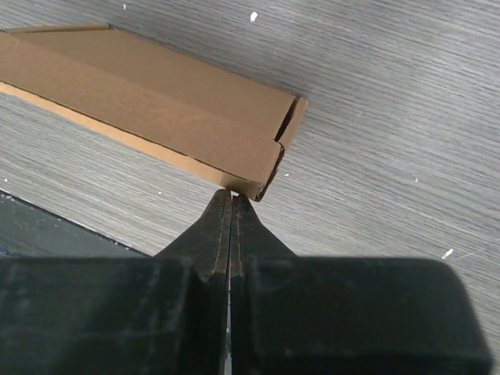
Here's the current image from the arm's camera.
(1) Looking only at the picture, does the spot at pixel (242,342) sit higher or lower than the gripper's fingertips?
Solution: Lower.
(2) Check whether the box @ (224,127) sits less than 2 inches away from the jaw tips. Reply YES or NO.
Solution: YES.
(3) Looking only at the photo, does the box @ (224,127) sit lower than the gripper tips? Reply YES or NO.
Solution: NO.
